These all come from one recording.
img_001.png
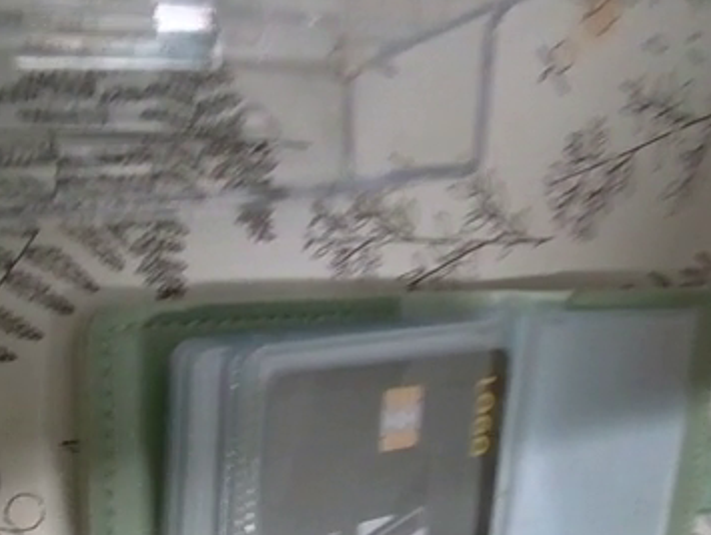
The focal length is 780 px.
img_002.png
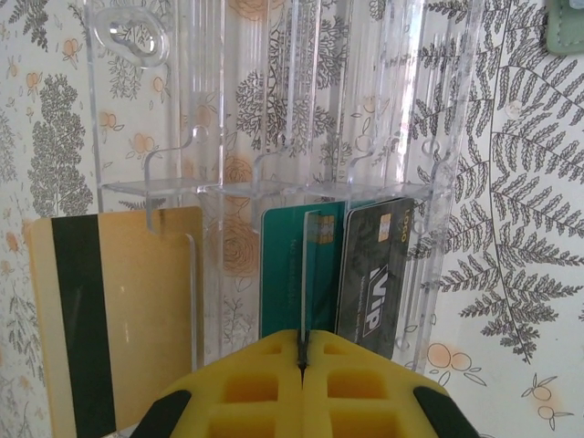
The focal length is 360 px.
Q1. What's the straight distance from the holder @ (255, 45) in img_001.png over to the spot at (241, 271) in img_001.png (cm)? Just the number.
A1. 3.5

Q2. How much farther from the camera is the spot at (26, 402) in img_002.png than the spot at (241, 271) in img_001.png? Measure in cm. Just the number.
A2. 28.5

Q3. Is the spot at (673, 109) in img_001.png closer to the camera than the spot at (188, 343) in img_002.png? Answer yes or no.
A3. No

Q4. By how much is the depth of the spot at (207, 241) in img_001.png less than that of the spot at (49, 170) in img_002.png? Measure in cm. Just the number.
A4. 17.7

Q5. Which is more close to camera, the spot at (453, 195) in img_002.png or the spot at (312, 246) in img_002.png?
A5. spot at (312, 246) in img_002.png

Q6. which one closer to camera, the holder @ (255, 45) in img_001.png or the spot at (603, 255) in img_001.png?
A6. holder @ (255, 45) in img_001.png

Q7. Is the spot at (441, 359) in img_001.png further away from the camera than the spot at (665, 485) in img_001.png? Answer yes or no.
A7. No

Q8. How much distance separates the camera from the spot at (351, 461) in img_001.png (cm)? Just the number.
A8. 12.6

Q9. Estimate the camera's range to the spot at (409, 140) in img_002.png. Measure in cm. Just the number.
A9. 16.1

